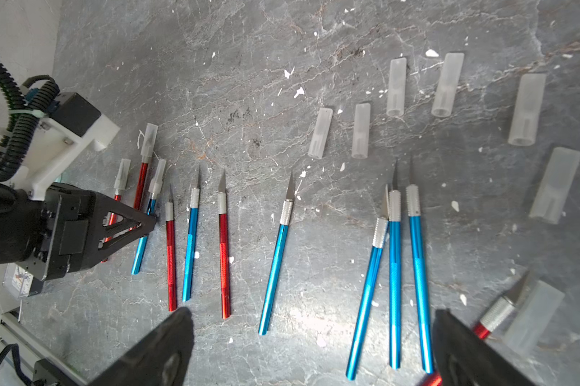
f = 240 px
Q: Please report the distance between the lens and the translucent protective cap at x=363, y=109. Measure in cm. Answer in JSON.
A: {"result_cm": 19.3}
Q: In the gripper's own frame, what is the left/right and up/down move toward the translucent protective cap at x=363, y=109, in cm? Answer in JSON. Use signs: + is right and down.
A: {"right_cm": 3.6, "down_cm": -5.0}
